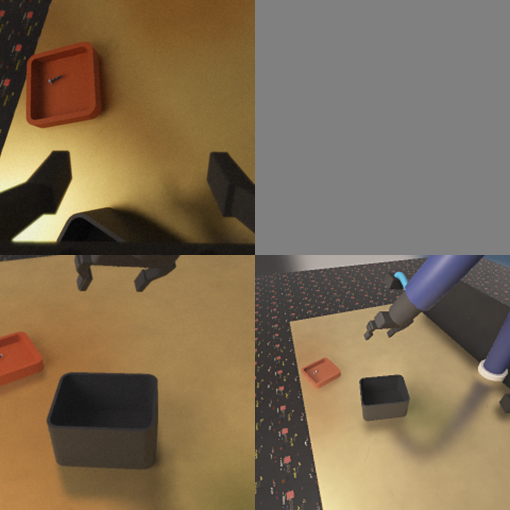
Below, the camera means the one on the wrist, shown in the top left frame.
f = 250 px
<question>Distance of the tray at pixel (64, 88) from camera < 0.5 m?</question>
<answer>yes</answer>
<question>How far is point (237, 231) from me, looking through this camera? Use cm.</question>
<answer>24.3</answer>
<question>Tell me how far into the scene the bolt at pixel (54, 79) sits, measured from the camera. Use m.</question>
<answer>0.342</answer>
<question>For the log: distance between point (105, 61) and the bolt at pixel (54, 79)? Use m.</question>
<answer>0.073</answer>
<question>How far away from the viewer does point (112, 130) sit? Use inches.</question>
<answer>12.1</answer>
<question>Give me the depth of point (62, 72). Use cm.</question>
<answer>34.7</answer>
